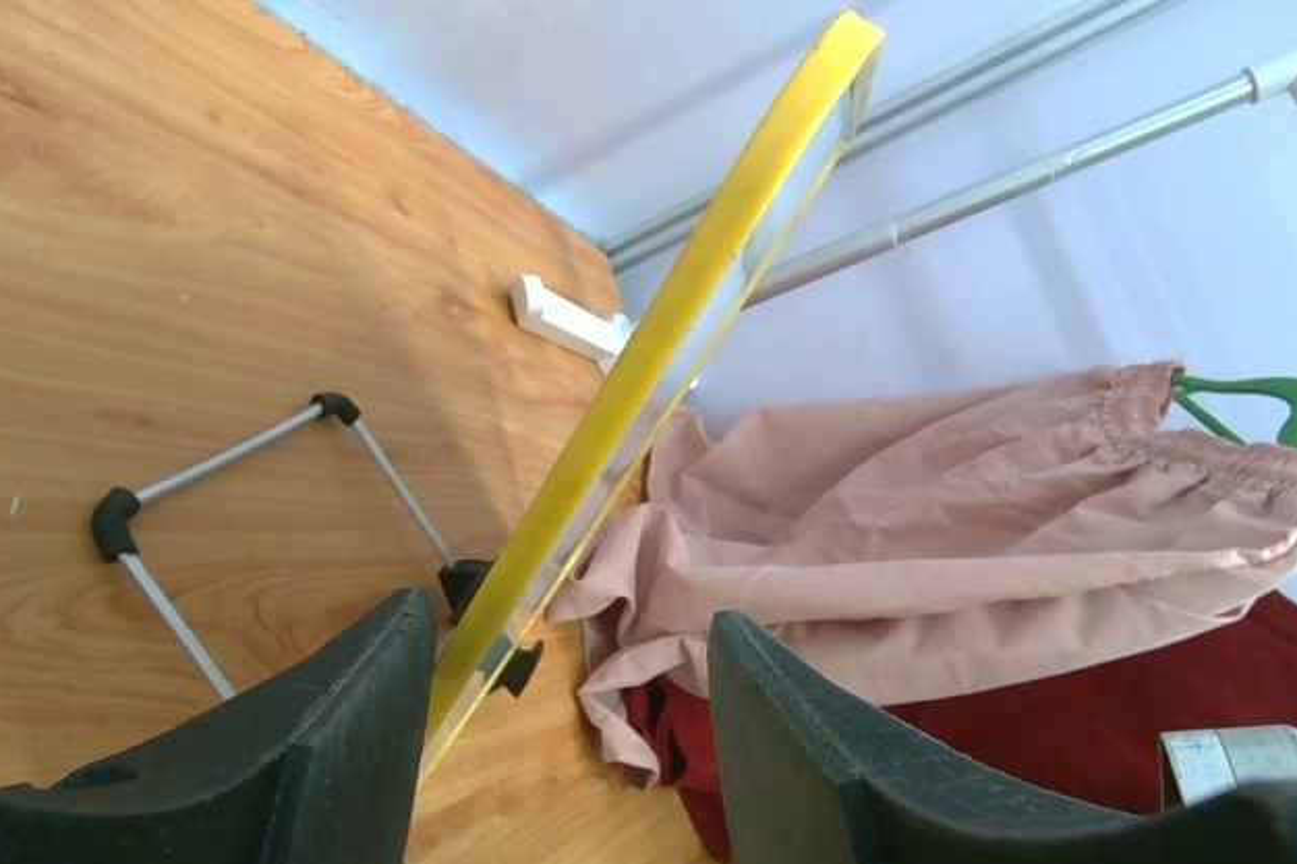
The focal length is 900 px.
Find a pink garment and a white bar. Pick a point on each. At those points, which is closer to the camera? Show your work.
Pink garment: at (1097, 537), depth ≈ 50.2 cm
White bar: at (127, 558), depth ≈ 28.6 cm
Comparison: 28.6 < 50.2
Closer: white bar
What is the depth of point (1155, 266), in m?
0.770
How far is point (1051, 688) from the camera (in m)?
0.592
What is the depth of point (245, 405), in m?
0.364
